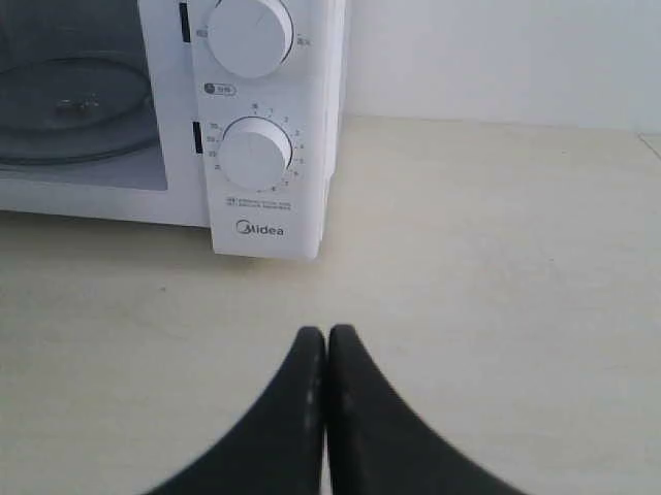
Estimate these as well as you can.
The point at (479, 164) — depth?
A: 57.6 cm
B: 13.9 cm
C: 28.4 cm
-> A
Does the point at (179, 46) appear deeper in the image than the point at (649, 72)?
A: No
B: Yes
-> A
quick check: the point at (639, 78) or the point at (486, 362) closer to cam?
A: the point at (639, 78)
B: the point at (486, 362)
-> B
